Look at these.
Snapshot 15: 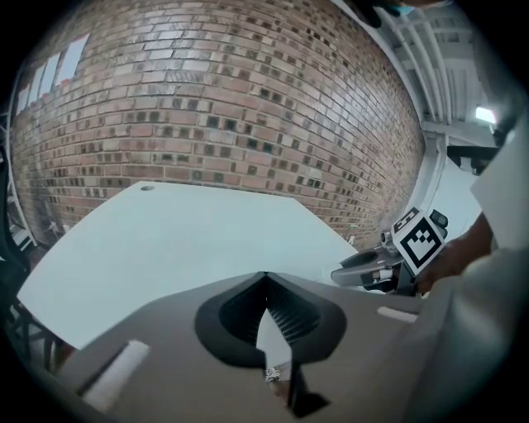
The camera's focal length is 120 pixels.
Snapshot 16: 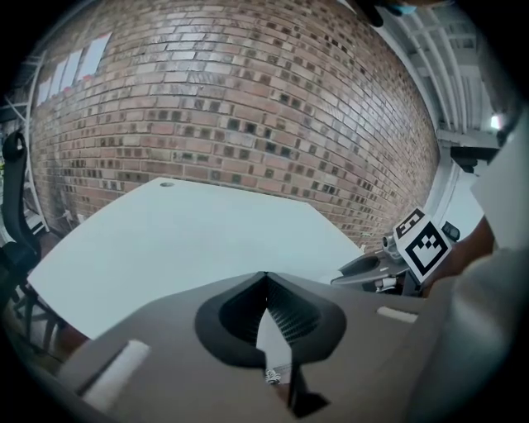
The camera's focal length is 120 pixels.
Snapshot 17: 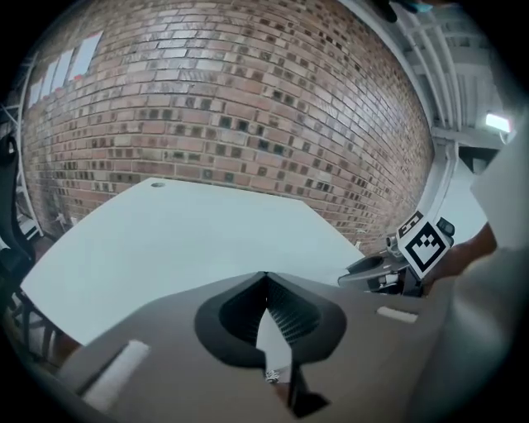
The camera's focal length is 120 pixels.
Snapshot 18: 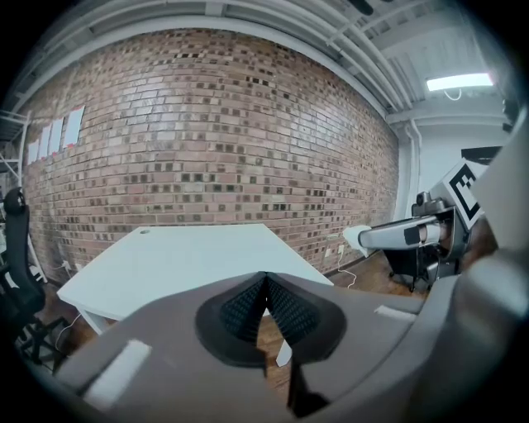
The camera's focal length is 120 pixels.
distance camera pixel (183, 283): Approx. 10.5 in.
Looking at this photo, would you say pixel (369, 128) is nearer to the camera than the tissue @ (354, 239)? Nope.
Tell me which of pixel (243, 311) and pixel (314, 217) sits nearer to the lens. Pixel (243, 311).
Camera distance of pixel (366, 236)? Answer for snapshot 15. Approx. 55.1 in.
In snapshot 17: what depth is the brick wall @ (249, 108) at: Approx. 17.6 in.
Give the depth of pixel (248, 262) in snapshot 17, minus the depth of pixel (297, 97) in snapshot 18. -21.7 in.
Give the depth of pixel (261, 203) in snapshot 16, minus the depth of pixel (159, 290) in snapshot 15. 15.0 in.
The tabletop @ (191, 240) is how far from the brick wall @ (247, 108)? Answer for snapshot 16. Approx. 21.9 in.
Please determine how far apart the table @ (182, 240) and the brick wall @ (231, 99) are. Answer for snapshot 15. Approx. 22.3 in.
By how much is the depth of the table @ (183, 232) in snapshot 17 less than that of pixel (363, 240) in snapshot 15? 46.4 in.
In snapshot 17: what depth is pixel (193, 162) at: Approx. 19.4 in.
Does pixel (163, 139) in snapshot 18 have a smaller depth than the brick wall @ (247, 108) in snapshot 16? Nope.
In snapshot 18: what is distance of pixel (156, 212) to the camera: Approx. 23.9 in.
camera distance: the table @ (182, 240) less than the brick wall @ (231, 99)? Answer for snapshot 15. Yep.
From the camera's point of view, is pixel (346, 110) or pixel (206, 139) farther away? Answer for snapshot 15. Pixel (346, 110).
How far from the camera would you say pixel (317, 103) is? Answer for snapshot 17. Approx. 19.1 in.
